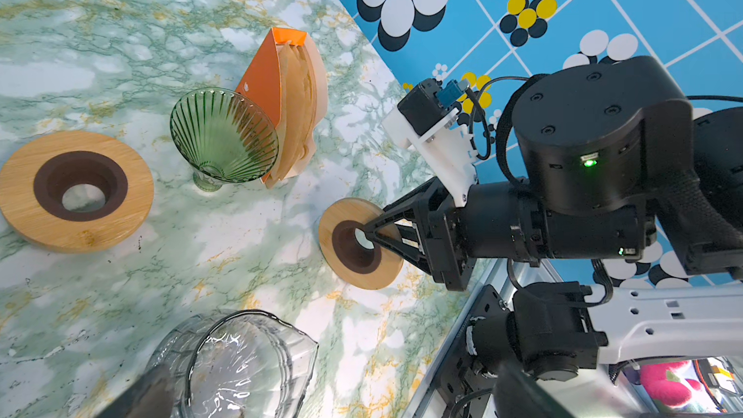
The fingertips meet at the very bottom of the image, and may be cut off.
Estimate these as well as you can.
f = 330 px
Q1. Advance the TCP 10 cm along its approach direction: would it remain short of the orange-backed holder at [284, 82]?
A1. yes

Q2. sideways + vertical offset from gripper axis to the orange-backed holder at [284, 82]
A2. 4.4 cm left and 3.0 cm up

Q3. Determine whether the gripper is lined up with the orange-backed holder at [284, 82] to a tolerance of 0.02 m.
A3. no

